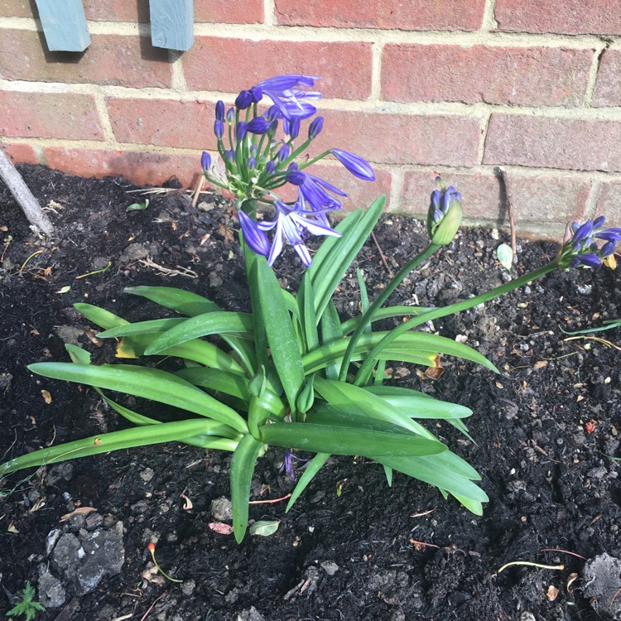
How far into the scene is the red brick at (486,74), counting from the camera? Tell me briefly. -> It's roughly 99.3 centimetres from the lens.
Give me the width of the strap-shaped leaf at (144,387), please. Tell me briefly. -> Around 2.4 centimetres, I'd say.
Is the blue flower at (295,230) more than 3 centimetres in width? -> yes
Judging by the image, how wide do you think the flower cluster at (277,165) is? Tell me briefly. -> I'd put it at 14.9 centimetres.
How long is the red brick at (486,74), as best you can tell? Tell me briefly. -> I'd guess 22.4 centimetres.
